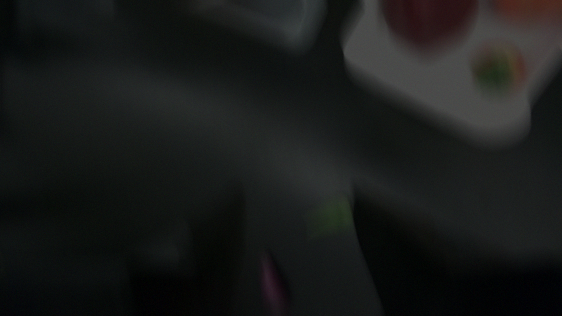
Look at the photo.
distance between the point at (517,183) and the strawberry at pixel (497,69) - 106 millimeters
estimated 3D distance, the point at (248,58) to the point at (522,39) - 264 millimeters
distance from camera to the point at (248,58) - 343 millimeters
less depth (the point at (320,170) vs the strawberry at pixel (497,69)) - the strawberry at pixel (497,69)
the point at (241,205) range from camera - 95 millimeters
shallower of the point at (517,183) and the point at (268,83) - the point at (517,183)
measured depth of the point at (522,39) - 236 millimeters
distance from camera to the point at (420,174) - 285 millimeters
